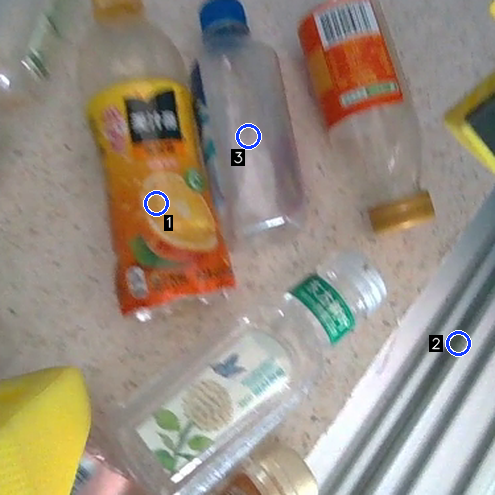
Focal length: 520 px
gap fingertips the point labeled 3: 215 mm
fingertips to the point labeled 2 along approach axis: 192 mm
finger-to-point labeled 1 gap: 187 mm
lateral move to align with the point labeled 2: 107 mm right
